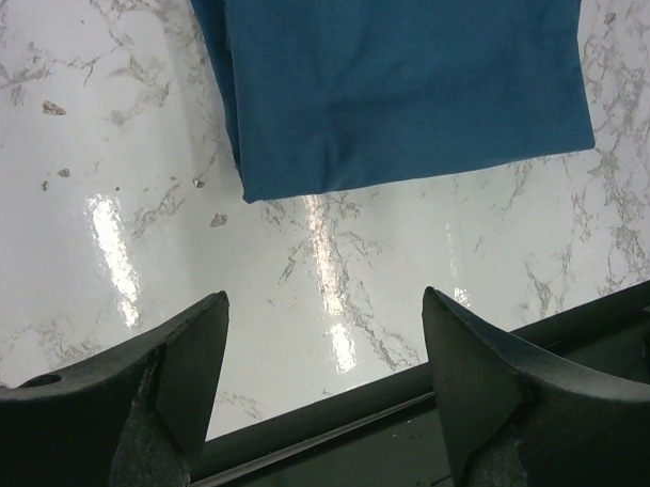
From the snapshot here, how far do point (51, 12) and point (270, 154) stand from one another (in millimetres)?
133

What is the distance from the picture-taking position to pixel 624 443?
4.9 cm

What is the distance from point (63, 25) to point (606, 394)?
275mm

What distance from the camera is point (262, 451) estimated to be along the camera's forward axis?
0.288 metres

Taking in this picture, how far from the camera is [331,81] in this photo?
0.242 metres

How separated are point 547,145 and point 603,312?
0.189 m

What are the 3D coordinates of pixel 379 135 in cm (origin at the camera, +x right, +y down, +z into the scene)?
(3.2, -6.4, 24.8)

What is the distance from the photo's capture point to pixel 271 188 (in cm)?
23.5

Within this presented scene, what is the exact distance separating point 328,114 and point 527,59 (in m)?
0.144

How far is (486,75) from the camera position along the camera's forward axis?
0.265 meters

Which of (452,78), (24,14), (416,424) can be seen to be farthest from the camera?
(416,424)

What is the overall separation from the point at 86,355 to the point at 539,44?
34.8 cm

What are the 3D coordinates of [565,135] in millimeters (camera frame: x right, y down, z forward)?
(163, -74, 282)

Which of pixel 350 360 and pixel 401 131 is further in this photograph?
pixel 350 360

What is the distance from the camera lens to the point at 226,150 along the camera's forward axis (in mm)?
252

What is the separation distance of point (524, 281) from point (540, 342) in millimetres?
63

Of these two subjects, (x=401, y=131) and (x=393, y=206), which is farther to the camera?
(x=393, y=206)

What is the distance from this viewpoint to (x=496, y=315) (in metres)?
0.332

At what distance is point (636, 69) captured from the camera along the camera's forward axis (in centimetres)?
34.1

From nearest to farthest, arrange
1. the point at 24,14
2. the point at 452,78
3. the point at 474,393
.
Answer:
the point at 474,393
the point at 24,14
the point at 452,78

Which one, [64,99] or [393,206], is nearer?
[64,99]

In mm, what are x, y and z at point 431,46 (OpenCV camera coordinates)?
(65, -119, 252)

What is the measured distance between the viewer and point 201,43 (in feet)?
0.789
